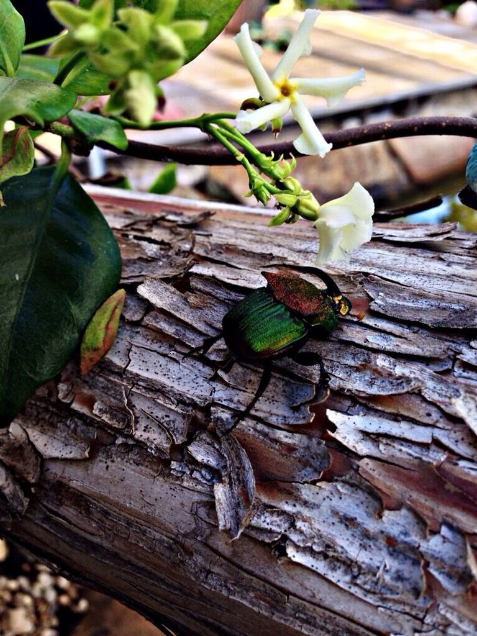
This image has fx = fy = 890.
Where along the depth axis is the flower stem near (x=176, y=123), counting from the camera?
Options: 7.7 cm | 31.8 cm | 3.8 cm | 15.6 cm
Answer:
15.6 cm
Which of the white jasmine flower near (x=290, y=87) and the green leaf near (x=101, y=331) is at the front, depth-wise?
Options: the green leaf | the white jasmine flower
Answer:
the white jasmine flower
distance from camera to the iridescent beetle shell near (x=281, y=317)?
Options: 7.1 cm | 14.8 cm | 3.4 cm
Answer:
14.8 cm
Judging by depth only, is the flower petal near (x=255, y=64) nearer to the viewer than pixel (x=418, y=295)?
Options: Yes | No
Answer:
Yes
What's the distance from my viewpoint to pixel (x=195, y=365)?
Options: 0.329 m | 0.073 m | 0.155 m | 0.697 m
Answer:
0.155 m
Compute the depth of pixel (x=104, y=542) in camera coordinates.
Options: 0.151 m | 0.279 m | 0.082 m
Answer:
0.151 m
